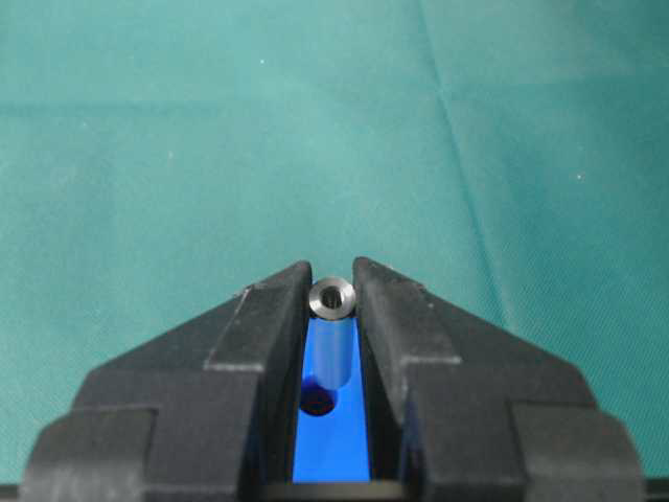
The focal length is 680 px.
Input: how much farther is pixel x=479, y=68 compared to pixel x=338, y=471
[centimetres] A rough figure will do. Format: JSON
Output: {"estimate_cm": 8}
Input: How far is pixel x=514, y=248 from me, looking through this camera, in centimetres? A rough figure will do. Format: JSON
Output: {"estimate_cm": 23}
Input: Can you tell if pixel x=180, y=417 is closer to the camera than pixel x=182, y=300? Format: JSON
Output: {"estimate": true}
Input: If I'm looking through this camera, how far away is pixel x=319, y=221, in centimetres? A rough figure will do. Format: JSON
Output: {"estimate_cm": 24}
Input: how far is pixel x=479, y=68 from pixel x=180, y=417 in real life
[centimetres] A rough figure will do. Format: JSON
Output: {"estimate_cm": 23}
